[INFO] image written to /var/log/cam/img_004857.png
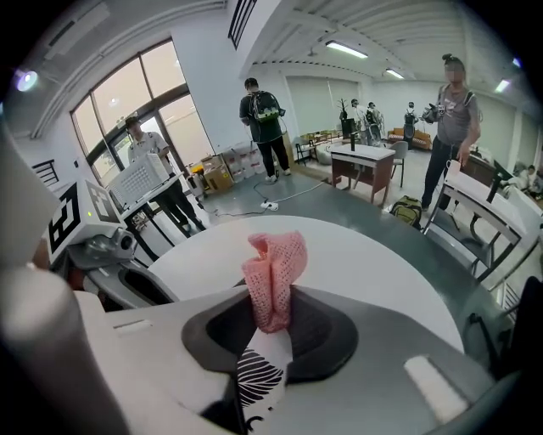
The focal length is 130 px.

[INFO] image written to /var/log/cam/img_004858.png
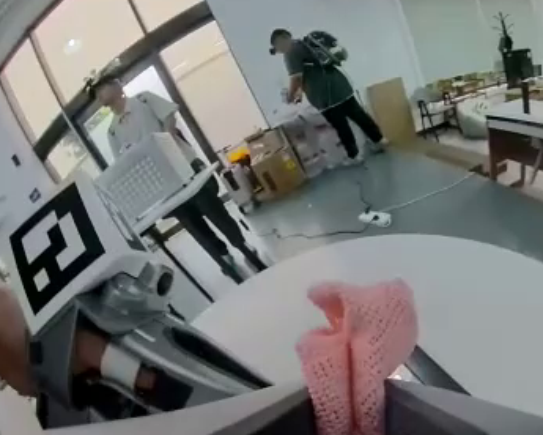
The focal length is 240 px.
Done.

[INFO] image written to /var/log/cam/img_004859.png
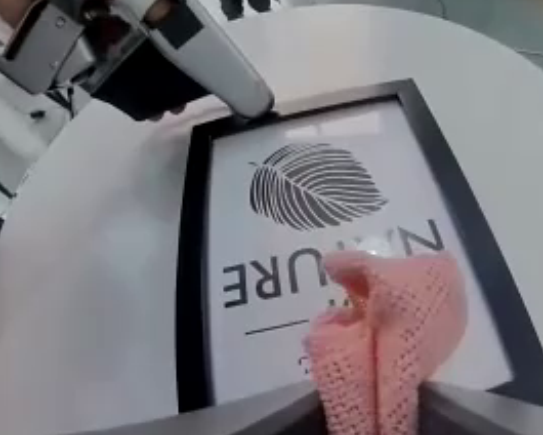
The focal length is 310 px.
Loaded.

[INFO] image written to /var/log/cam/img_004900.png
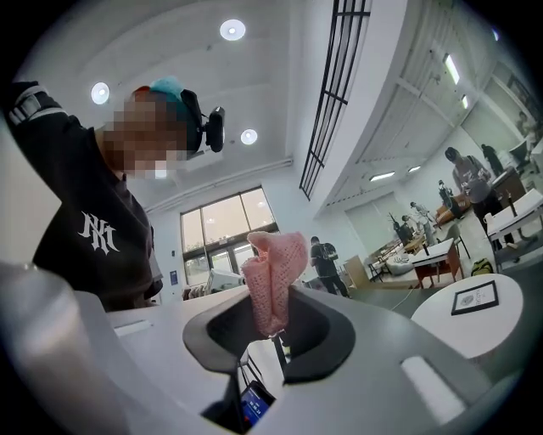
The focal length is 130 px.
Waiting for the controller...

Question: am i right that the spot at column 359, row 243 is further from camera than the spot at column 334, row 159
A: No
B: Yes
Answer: B

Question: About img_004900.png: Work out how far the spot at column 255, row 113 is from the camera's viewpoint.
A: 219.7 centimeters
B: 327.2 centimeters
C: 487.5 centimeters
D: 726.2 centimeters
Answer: B

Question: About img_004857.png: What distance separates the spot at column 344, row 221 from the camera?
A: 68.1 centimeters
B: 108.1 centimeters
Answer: B

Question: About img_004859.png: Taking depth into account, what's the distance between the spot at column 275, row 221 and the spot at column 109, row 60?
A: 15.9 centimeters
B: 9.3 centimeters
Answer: A

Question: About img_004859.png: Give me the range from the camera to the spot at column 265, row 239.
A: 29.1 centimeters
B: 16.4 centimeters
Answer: B

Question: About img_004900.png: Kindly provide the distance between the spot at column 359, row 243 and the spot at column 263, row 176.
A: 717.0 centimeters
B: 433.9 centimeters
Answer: B

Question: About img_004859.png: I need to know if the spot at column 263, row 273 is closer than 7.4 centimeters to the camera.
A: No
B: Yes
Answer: A

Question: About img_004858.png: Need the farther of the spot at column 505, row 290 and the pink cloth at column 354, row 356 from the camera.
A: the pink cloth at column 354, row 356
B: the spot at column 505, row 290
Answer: B

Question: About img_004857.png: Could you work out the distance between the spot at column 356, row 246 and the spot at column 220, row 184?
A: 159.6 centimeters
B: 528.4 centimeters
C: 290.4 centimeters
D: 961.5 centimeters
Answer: C

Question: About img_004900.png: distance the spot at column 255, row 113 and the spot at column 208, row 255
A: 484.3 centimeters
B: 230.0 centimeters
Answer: A

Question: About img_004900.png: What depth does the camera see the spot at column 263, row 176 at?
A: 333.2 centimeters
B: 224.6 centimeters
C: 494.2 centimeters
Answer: C

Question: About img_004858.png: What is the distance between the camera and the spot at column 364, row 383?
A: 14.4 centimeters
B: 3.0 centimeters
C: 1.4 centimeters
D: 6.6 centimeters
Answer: D

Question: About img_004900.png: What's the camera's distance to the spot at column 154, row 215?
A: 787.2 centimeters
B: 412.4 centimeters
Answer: B

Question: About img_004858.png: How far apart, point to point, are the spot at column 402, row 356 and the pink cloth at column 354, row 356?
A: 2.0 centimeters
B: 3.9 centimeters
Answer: A

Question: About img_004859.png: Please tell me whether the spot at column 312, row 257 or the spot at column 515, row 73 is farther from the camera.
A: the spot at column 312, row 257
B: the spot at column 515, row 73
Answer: B

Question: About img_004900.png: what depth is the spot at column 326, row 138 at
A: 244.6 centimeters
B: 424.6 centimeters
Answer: A

